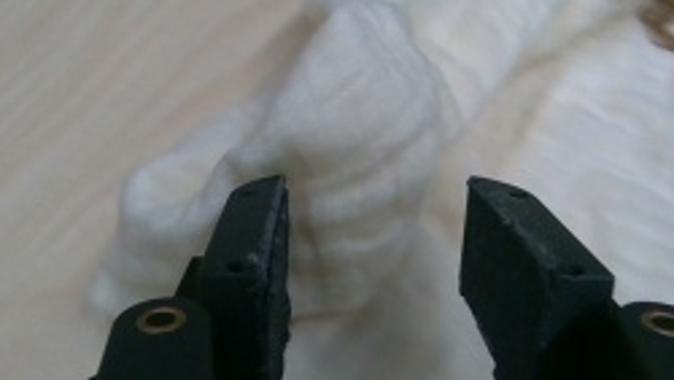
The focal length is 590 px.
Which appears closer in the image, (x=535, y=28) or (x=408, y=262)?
(x=408, y=262)

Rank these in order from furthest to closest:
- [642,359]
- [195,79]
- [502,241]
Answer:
[195,79]
[502,241]
[642,359]

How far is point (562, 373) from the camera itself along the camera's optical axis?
77 millimetres

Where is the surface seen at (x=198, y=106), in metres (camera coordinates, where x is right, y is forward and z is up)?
(-0.039, 0.164, 0.024)

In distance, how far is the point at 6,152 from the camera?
15.7 centimetres

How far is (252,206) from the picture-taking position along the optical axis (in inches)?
3.64

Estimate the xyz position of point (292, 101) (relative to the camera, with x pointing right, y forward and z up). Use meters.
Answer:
(-0.009, 0.124, 0.019)

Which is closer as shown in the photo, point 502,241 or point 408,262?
point 502,241

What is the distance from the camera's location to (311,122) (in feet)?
0.40

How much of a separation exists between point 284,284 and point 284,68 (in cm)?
9.0

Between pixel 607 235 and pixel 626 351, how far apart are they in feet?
0.28

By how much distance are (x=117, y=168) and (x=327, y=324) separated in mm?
71

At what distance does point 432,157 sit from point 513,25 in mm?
60

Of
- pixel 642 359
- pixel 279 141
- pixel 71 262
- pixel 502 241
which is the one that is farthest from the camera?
pixel 71 262

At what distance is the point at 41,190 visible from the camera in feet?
0.50

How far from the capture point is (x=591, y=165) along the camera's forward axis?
0.505ft

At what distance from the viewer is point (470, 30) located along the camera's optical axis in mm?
172

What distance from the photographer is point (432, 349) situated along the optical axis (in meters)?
0.13

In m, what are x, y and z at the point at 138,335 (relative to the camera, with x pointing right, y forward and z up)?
(-0.023, 0.066, -0.017)

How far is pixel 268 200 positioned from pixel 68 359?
0.234ft

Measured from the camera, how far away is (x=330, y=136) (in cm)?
12.2

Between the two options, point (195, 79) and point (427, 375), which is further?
point (195, 79)

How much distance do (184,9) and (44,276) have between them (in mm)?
92
